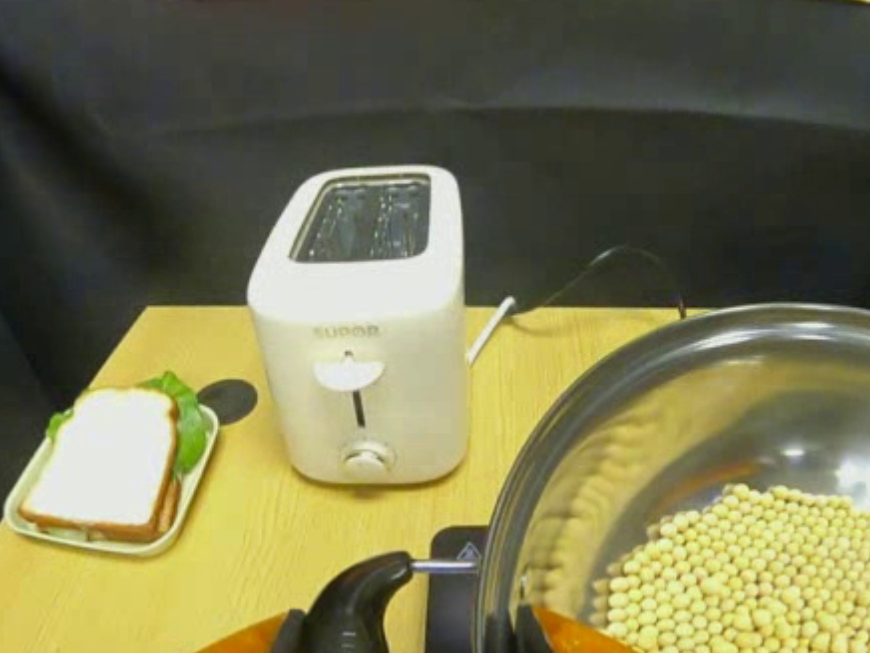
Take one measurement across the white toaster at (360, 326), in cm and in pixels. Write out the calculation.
Physical size ≈ 11.6 cm
Edge pixels: (255, 333), (465, 321)
Apparent size = √((465 - 255)² + (333 - 321)²) = 210 px
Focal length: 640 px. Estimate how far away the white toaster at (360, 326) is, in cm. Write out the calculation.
Distance = focal length × physical size / apparent size = 640 × 11.6 / 210 = 35.4 cm
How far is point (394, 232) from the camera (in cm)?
41.7
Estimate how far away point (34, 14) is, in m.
0.460
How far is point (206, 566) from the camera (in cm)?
35.8
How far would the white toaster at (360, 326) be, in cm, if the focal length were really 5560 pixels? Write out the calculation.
Distance = focal length × physical size / apparent size = 5560 × 11.6 / 210 = 307.1 cm
